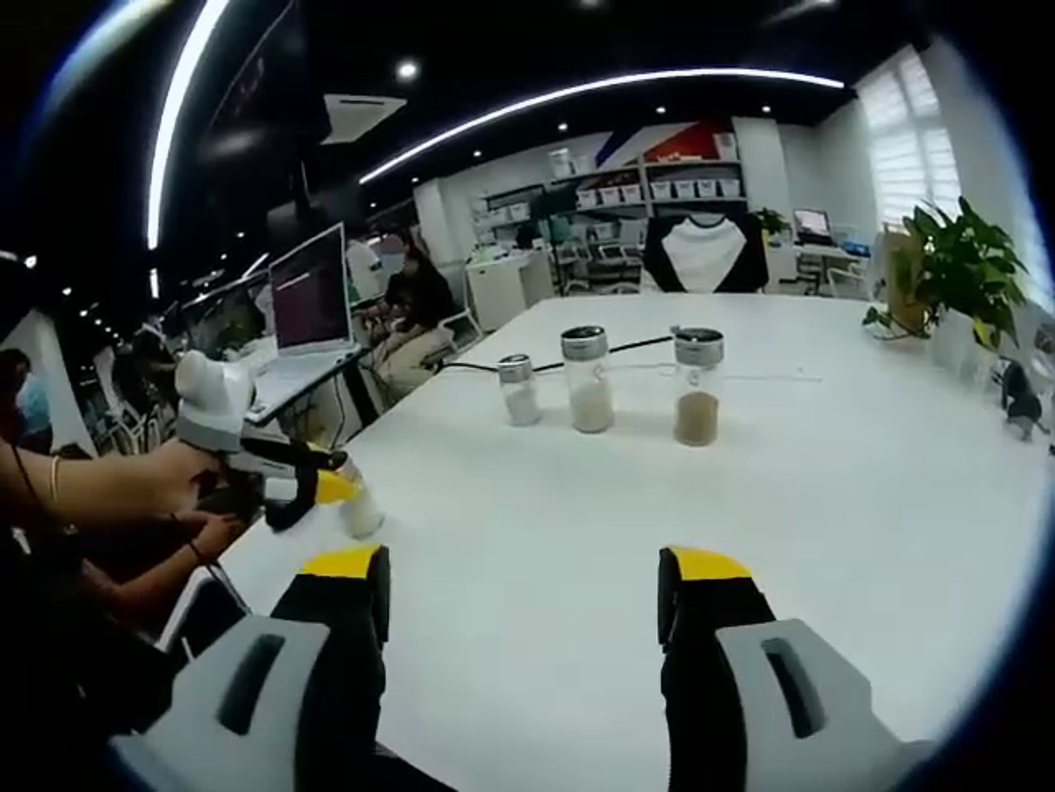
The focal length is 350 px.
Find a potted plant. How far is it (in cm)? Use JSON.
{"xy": [770, 221], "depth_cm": 211.9}
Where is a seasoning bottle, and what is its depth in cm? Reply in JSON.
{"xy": [515, 370], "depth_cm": 44.6}
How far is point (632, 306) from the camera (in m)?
0.942
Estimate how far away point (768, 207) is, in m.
3.133
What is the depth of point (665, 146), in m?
3.605
